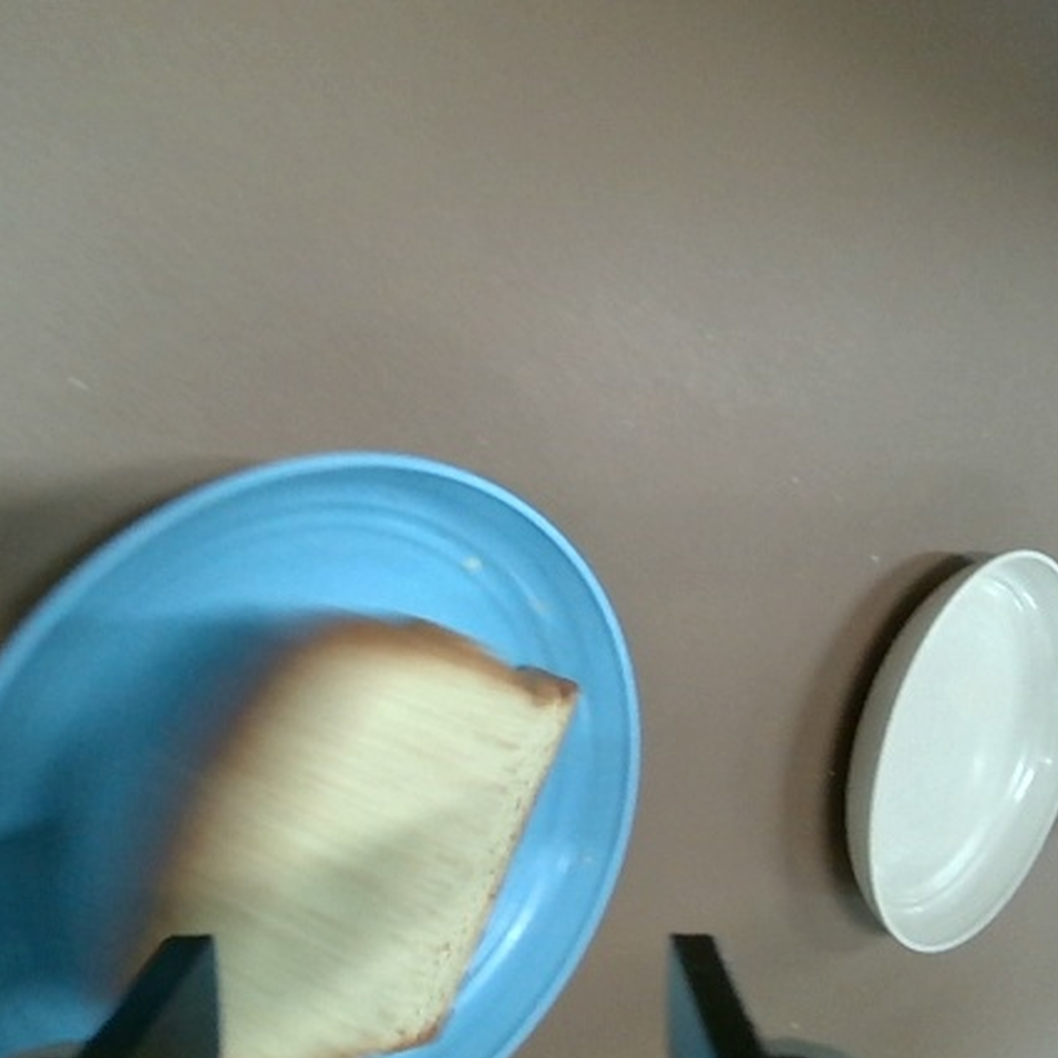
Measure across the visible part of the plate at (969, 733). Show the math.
Real span: about 19.5 cm
Edges: (905, 941), (1026, 552)
Span in pixels = sqrt((1026 - 905)^2 + (941 - 552)^2) = 407 px
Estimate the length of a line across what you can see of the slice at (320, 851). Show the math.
Real span: about 7.2 cm
Edges: (198, 801), (485, 920)
Span in pixels = sqrt((485 - 198)^2 + (920 - 801)^2) = 311 px
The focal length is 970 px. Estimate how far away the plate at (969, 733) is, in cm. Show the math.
Distance = focal length * real span / span in pixels = 970 * 19.5 / 407 = 46.5 cm
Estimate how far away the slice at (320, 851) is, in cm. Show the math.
Distance = focal length * real span / span in pixels = 970 * 7.2 / 311 = 22.5 cm
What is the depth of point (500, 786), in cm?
22.0
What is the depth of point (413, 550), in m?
0.267
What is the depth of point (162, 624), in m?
0.228
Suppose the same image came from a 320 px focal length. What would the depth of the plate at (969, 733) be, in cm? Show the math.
Distance = focal length * real span / span in pixels = 320 * 19.5 / 407 = 15.3 cm
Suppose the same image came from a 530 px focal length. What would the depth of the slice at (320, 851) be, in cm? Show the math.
Distance = focal length * real span / span in pixels = 530 * 7.2 / 311 = 12.3 cm
